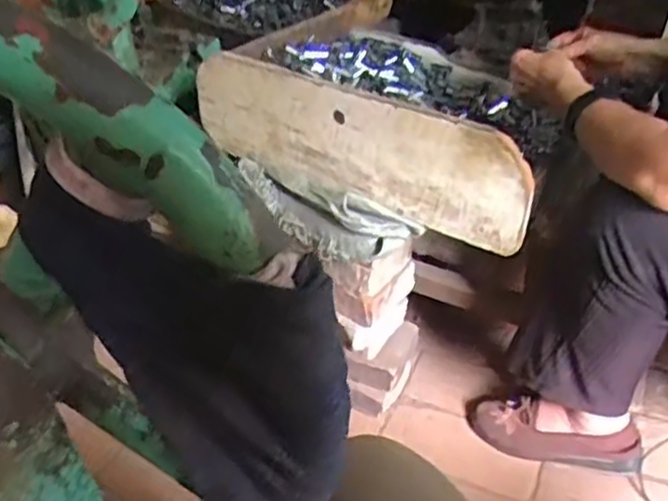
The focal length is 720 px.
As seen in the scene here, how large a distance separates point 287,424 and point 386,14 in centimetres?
101.7

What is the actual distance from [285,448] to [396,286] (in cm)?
72.3

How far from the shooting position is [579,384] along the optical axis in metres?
0.970

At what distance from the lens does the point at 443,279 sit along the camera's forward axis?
3.572 feet

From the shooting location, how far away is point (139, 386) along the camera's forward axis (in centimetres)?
31.0

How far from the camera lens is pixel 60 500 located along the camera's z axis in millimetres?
327

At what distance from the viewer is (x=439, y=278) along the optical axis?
1.094 meters

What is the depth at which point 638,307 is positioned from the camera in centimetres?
82.8

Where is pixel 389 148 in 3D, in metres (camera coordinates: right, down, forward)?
(0.066, -0.120, 0.858)

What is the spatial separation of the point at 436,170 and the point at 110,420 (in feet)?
1.871

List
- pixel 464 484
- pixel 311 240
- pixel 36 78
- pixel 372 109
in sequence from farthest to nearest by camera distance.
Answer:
pixel 464 484, pixel 311 240, pixel 372 109, pixel 36 78

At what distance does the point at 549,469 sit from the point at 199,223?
927mm

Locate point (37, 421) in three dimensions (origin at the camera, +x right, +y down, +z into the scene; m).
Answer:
(-0.129, 0.075, 0.309)

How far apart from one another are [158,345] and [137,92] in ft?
0.344

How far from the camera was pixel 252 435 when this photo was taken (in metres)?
0.308

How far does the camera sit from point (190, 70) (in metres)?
1.044

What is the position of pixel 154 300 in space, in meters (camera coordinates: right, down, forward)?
(-0.070, 0.020, 0.279)

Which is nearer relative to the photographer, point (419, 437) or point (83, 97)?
point (83, 97)

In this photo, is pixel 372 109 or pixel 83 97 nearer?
pixel 83 97

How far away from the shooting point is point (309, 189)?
873mm

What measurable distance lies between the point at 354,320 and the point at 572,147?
36.6 cm

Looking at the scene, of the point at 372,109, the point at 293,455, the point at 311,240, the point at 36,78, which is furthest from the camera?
the point at 311,240

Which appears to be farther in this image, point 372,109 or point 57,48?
point 372,109
